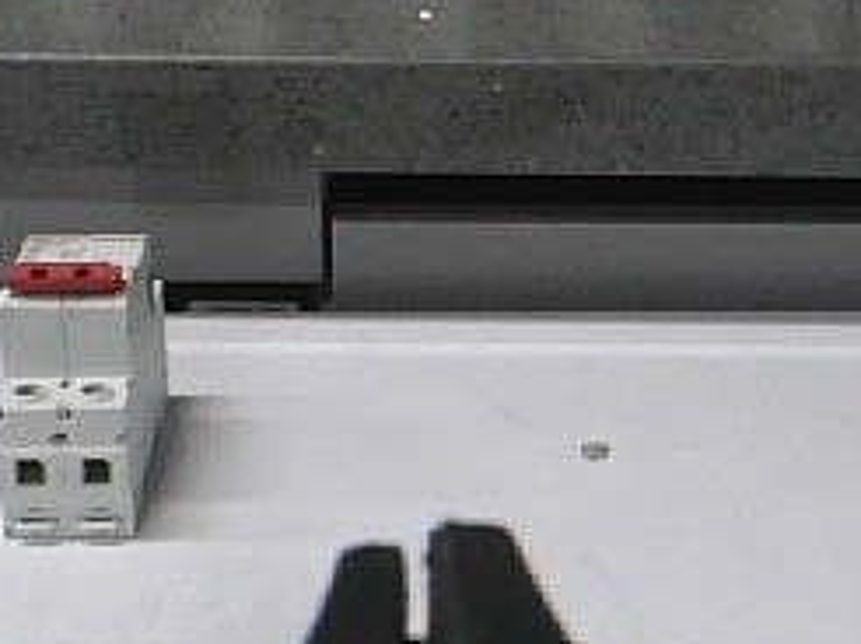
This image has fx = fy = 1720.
In a horizontally flipped, selfie-style version of this photo, is the breaker on the left or right?
Answer:
right
To turn away from the breaker, should the wrist camera pan left or right?
Answer:
right
